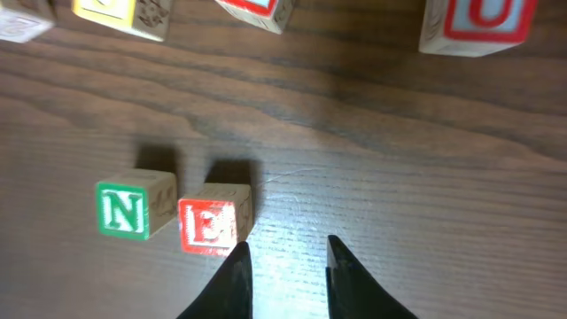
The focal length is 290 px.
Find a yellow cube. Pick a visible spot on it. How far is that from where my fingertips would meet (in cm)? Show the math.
Where the fingertips would meet: pixel (280, 263), depth ≈ 9.5 cm
Yellow cube: pixel (138, 17), depth ≈ 13.5 cm
Ahead = object depth − fingertip depth = 13.5 − 9.5 = 4.0 cm
Right of the fingertips ≈ -6.7 cm
Down from the fingertips ≈ -10.2 cm
Straight-line distance = √(ahead² + right² + down²) = √(4.0² + (-6.7)² + (-10.2)²) = 12.8 cm
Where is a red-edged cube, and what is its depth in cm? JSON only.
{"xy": [215, 211], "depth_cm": 14.1}
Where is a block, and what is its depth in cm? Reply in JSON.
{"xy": [473, 27], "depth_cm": 11.0}
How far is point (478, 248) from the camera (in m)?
0.154
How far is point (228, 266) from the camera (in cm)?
7.5
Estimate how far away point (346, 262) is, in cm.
7.3
